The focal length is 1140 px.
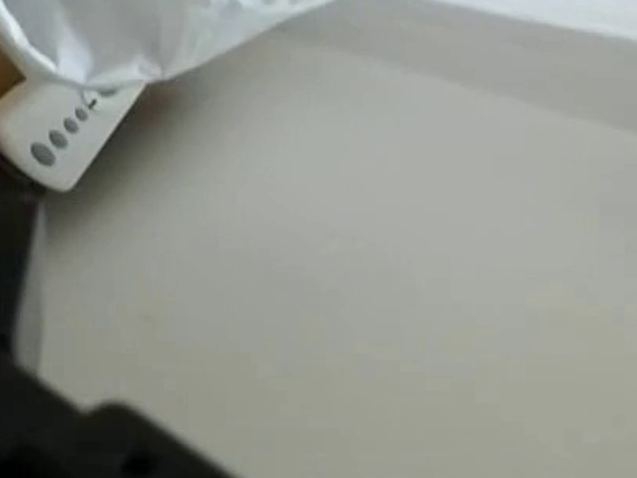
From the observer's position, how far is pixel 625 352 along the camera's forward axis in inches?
19.29

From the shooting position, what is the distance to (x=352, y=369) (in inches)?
21.14

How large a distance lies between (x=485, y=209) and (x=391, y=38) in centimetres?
11.7

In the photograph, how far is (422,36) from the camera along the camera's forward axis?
0.597 metres

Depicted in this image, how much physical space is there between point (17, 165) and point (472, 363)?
25.0cm

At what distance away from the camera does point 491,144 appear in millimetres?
573

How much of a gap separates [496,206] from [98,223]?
0.779 ft

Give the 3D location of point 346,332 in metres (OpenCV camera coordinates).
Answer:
(0.011, 0.043, 0.549)

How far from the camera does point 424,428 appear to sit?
1.659 feet

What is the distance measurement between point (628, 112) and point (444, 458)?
0.172m

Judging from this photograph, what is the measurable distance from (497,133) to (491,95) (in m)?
0.023

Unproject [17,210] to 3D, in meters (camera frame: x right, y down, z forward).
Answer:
(-0.039, -0.003, 0.145)

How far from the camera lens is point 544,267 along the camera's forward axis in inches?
20.66

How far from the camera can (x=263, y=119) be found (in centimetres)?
65.2

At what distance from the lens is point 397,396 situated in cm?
52.0

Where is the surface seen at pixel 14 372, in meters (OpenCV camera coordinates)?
(-0.029, 0.013, 0.110)

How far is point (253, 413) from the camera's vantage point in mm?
544
